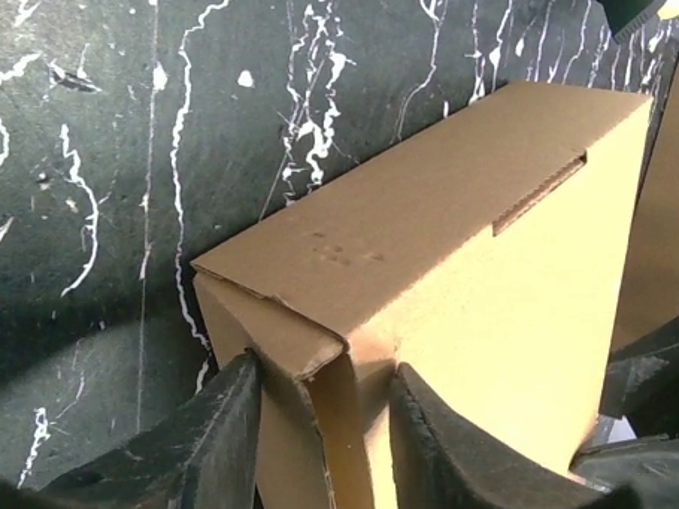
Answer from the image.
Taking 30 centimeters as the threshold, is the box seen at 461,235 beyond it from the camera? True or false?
false
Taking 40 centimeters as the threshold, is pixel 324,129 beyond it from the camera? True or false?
false
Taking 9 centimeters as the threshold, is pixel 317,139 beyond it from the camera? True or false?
true
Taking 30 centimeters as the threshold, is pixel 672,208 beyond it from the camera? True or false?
true
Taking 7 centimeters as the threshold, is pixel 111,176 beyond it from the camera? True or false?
true
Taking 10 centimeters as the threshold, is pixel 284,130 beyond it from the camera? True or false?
true
